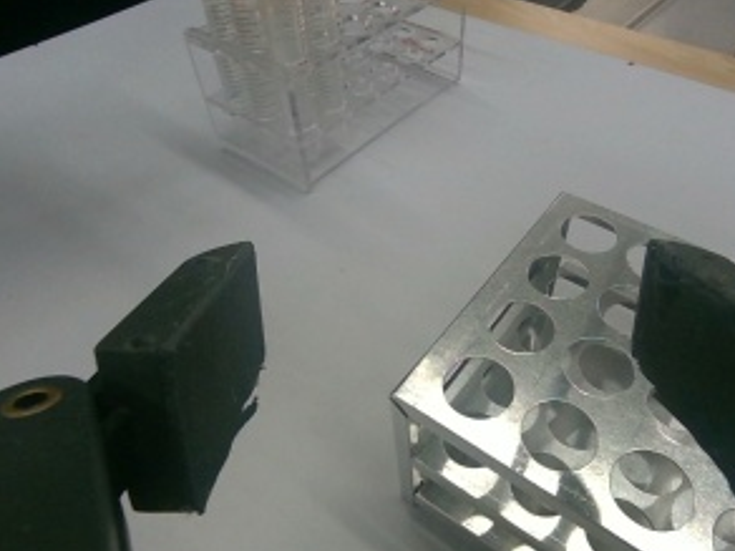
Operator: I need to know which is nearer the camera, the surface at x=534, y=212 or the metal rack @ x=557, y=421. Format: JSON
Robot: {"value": "metal rack @ x=557, y=421"}
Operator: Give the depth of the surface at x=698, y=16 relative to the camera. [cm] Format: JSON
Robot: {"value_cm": 196.5}
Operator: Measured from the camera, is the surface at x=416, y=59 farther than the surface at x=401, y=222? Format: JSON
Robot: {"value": true}
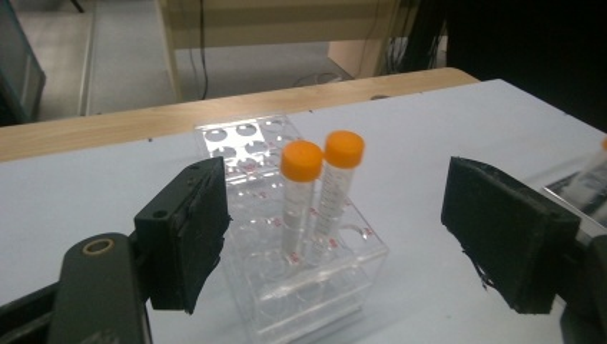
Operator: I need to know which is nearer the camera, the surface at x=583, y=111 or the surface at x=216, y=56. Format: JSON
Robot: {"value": "surface at x=583, y=111"}
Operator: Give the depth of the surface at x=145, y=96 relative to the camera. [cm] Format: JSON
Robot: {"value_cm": 169.6}
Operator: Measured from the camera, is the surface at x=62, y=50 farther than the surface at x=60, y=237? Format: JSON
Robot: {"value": true}
